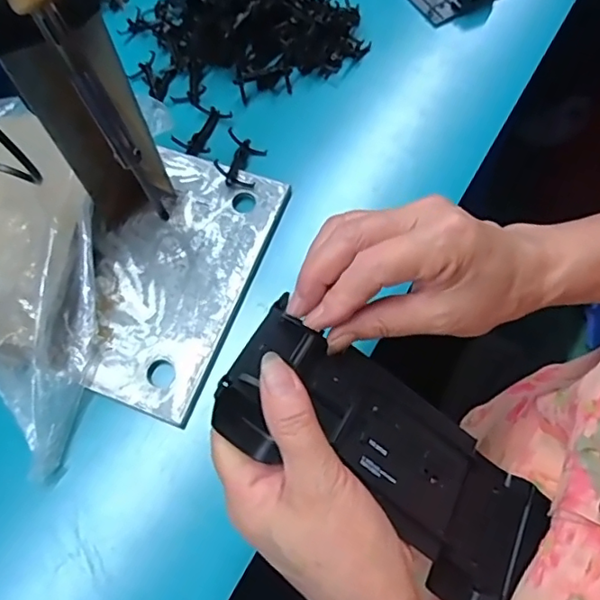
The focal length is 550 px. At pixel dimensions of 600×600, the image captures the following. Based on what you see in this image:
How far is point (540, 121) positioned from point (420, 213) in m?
0.96

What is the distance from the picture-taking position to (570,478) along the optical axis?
262 millimetres

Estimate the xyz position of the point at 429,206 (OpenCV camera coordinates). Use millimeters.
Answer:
(61, -44, 262)

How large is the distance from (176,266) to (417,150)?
21.3cm

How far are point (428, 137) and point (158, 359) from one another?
0.28 metres

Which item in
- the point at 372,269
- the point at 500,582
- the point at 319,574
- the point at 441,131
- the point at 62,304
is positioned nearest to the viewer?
the point at 319,574

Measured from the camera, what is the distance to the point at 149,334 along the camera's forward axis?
14.91 inches

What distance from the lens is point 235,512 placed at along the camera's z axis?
0.25 m

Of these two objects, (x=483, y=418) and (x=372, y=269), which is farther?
(x=483, y=418)

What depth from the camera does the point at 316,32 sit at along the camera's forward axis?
1.489 ft

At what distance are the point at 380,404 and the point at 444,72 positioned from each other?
321mm

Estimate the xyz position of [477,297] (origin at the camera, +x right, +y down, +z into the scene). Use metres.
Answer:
(0.084, -0.001, 0.264)

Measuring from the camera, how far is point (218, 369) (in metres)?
0.37

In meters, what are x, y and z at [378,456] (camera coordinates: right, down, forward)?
(0.038, 0.075, 0.269)

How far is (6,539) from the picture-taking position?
34.0 cm

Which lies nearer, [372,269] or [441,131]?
[372,269]

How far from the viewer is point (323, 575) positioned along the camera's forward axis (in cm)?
22.3

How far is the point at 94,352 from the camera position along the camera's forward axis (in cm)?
37.4

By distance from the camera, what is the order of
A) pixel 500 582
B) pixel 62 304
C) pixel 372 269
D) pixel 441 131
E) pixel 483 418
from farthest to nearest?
pixel 441 131, pixel 483 418, pixel 62 304, pixel 500 582, pixel 372 269

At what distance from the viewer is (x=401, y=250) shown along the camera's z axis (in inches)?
9.83

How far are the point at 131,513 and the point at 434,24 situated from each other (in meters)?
0.47

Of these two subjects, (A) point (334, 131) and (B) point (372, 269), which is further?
(A) point (334, 131)

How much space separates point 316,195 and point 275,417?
0.23m
